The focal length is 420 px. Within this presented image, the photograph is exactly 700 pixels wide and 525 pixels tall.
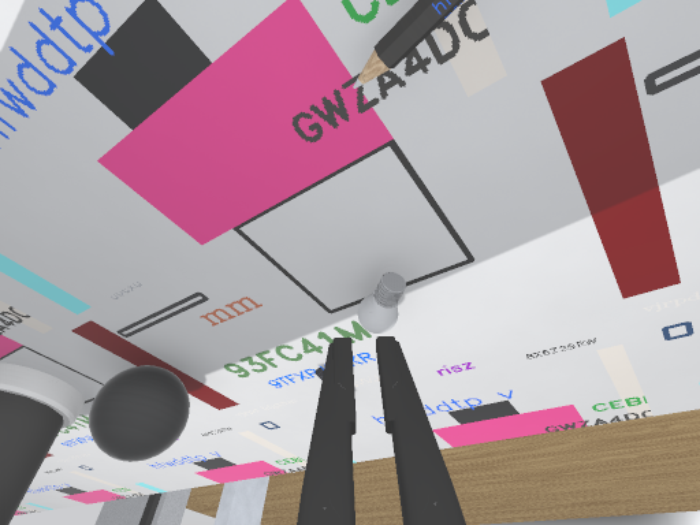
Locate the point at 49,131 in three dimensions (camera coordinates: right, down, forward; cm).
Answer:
(-13.0, -5.6, 18.3)

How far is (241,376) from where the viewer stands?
1.088 feet

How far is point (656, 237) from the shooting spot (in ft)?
0.649

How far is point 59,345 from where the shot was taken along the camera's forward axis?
1.045 feet

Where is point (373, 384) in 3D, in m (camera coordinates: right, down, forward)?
(0.018, 0.094, 0.324)

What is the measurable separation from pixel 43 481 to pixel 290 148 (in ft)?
2.345

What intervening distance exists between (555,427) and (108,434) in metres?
0.340

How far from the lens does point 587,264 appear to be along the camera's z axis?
214mm

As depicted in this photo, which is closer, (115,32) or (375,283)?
(115,32)

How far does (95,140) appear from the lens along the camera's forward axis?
184 mm

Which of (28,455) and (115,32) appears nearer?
(115,32)

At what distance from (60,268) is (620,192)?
29.8cm

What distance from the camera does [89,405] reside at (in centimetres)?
39.8

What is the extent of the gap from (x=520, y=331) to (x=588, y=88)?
0.499ft

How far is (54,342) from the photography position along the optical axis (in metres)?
0.316

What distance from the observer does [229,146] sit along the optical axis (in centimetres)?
18.1

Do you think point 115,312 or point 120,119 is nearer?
point 120,119
